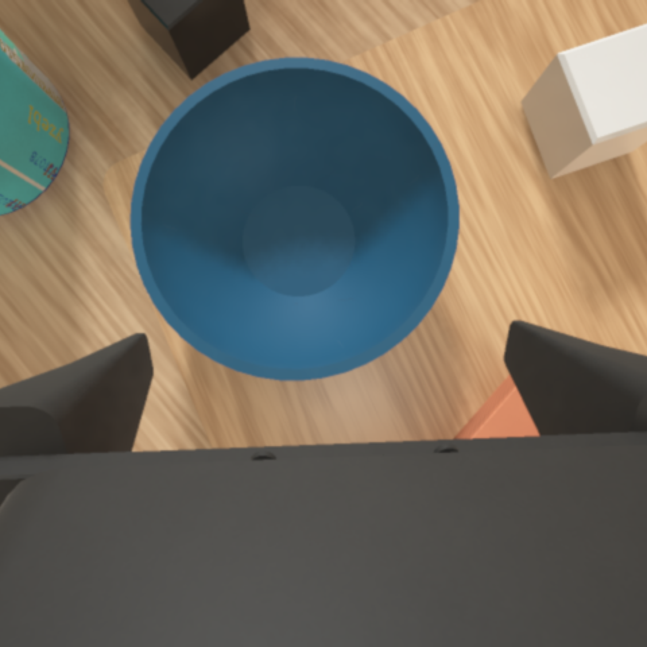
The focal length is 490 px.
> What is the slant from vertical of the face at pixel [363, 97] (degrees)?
22
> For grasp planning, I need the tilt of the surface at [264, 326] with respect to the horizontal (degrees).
46
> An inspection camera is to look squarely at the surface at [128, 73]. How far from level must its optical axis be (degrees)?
90
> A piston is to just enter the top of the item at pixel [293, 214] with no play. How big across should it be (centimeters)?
10.9
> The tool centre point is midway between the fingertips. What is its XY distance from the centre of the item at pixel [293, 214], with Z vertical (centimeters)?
4.9
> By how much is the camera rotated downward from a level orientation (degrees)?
86
